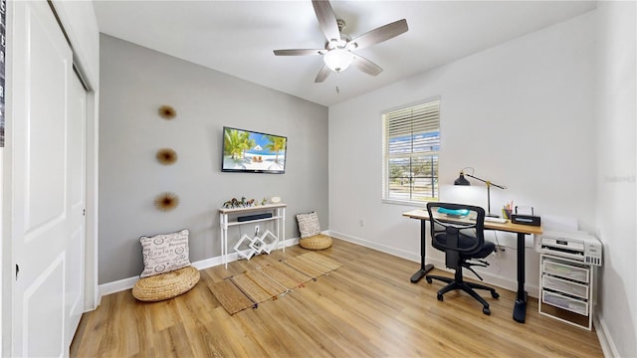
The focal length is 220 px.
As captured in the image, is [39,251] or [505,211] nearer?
[39,251]

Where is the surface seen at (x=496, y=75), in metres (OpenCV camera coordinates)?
(1.98, -1.16, 2.42)

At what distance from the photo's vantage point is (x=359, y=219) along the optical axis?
3.85 meters

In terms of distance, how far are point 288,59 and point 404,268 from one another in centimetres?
305

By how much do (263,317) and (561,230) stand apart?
2.88m

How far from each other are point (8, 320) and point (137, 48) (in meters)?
2.74

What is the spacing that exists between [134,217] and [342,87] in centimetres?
324

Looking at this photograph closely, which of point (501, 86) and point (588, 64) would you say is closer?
point (588, 64)

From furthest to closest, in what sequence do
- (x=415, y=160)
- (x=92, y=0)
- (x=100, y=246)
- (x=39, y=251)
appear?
(x=415, y=160)
(x=100, y=246)
(x=92, y=0)
(x=39, y=251)

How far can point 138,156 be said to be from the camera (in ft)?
7.86

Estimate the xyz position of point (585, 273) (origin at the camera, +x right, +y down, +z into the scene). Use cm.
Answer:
(210, 75, 170)

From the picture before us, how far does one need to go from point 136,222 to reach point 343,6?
2981 mm

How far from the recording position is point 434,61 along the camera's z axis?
2717 mm

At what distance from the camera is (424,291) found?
90.6 inches

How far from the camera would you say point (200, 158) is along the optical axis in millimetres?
2840

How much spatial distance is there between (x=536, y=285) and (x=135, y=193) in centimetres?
427

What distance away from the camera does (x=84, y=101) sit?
186 cm

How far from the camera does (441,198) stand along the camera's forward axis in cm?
284

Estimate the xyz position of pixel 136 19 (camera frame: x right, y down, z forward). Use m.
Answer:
(-1.69, -1.48, 2.01)

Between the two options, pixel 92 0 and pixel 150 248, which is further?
pixel 150 248

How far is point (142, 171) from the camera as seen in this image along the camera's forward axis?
2416 mm

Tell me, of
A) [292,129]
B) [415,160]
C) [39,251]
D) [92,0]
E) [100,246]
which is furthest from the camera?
[292,129]

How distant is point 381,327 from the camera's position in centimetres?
177
